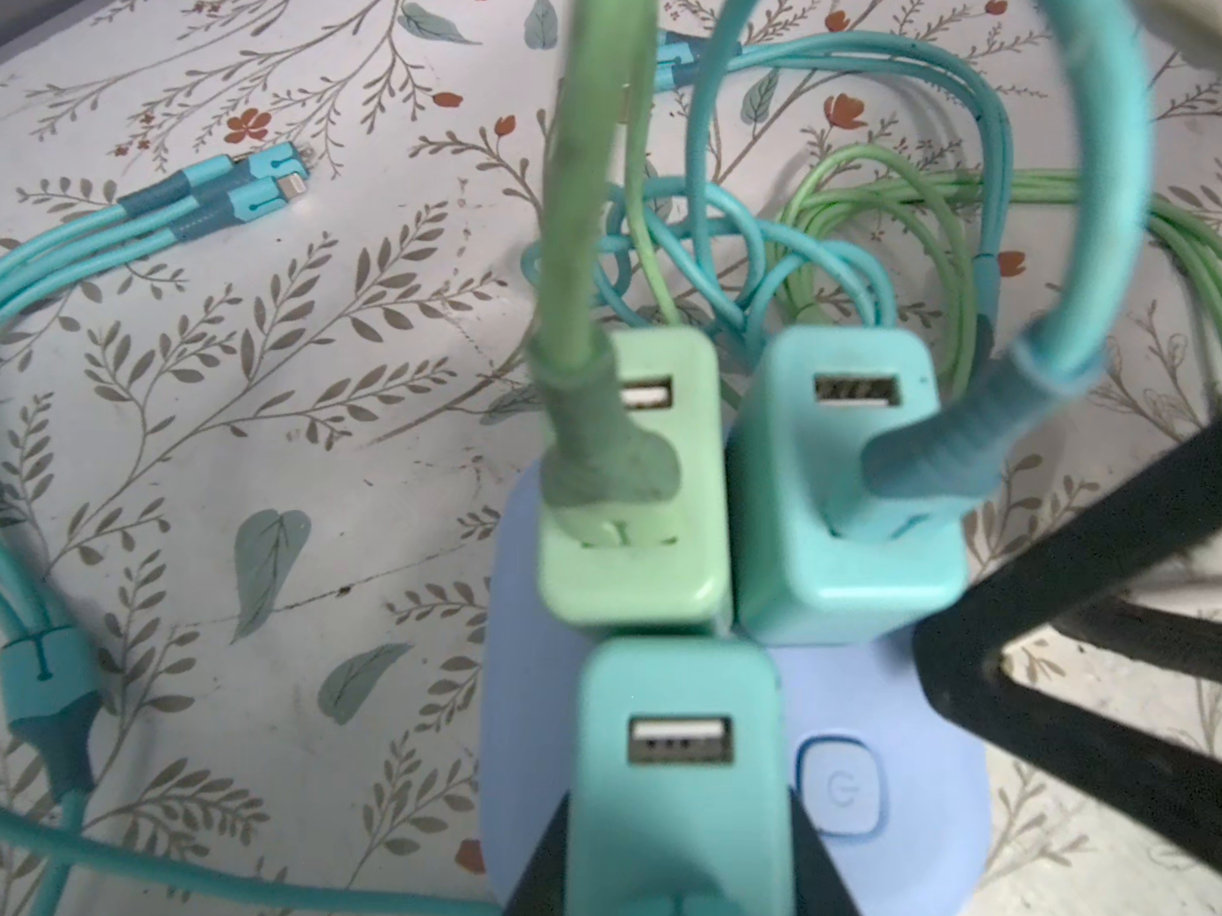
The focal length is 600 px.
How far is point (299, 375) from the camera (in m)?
0.171
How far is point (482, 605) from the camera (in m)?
0.152
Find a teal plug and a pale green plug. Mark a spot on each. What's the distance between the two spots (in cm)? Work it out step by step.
Teal plug: pixel (677, 897), depth ≈ 6.6 cm
Pale green plug: pixel (606, 523), depth ≈ 7.3 cm
Difference across the image ≈ 3.9 cm
Depth difference = 7.3 − 6.6 = 0.7 cm
Total distance = √(difference across the image² + depth difference²) = √(3.9² + 0.7²) = 4.0 cm
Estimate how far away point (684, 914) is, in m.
0.064
